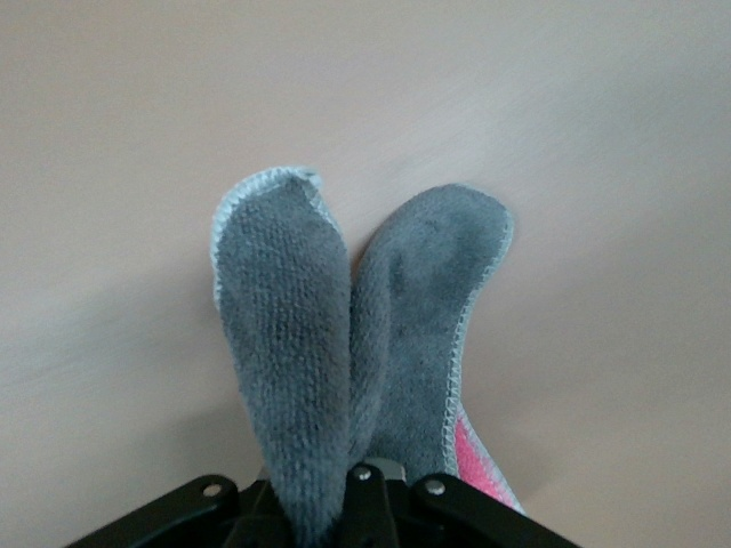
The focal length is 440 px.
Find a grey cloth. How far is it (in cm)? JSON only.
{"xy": [278, 248], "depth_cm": 11.7}
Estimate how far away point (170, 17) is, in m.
0.178
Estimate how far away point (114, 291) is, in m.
0.187
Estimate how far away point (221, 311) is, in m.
0.120
